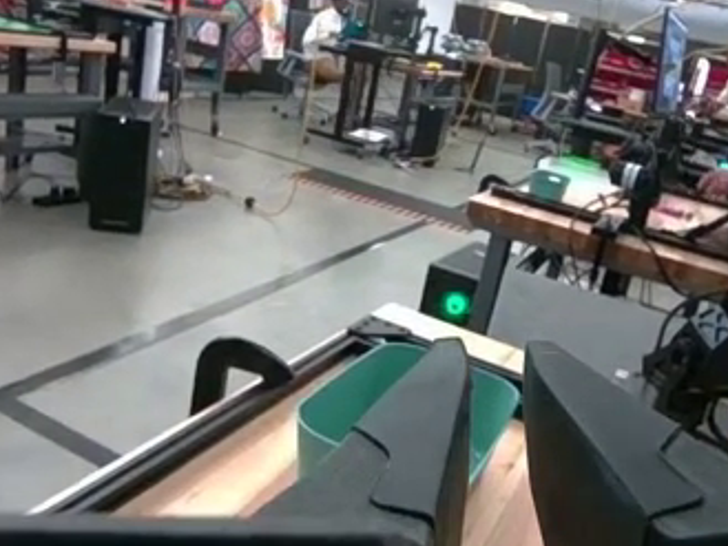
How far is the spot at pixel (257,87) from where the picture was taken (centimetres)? 660.4 centimetres.
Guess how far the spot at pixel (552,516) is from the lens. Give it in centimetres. 8.8 centimetres.
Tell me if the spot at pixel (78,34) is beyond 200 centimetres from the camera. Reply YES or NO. YES.
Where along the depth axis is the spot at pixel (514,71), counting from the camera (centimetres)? 586.6 centimetres.
